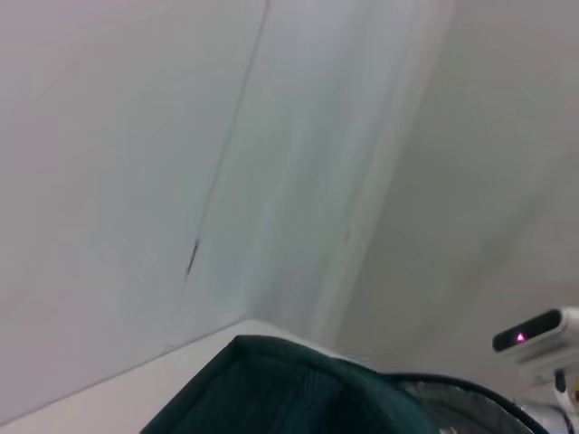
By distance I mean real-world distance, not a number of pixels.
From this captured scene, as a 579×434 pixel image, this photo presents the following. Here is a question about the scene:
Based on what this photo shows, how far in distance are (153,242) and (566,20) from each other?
1.371 m

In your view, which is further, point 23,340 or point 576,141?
point 576,141

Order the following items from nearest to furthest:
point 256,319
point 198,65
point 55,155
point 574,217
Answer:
point 55,155, point 198,65, point 256,319, point 574,217

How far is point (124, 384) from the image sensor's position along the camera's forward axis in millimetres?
573

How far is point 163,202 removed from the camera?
54.0 centimetres

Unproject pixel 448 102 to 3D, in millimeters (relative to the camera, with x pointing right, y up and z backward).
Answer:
(464, 331, -1565)

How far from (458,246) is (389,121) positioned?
1.490 feet

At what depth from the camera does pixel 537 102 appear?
148.0cm

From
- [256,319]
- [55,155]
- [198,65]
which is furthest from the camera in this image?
[256,319]

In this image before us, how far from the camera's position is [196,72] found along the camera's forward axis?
0.518 meters

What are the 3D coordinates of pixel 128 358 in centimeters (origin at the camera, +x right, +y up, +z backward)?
(-16.4, -14.7, -58.5)

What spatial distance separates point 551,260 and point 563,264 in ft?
0.095

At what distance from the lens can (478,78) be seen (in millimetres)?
1537

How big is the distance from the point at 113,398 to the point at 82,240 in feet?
0.595

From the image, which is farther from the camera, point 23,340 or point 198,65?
point 198,65

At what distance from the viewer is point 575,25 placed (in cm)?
144.9

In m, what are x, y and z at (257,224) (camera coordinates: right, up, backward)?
(-0.037, -0.007, -0.774)

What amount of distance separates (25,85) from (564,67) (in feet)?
4.783

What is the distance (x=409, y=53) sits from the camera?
125.0 cm

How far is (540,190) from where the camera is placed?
1.475m

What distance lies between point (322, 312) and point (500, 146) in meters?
0.673

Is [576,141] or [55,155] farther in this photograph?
[576,141]

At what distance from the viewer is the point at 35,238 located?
1.326ft
